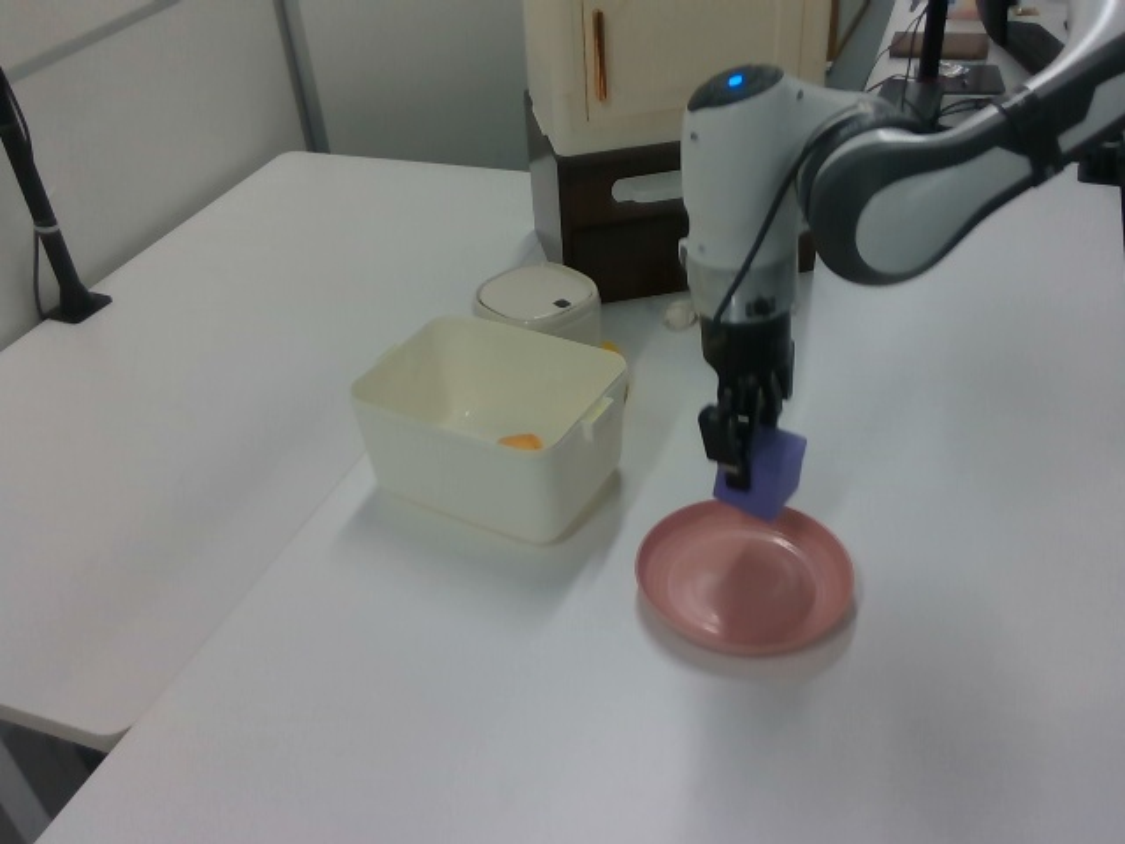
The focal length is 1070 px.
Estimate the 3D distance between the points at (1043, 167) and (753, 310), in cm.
22.7
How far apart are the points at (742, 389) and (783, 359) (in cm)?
4.1
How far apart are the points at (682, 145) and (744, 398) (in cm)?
22.3
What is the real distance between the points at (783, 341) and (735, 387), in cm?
5.4
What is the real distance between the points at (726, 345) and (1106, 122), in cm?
31.0
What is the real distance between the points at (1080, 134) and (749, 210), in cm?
22.2
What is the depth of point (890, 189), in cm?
70.2
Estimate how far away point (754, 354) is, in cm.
87.0
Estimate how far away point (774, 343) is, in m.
0.871
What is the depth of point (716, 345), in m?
0.879
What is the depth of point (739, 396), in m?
0.895
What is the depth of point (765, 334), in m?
0.863
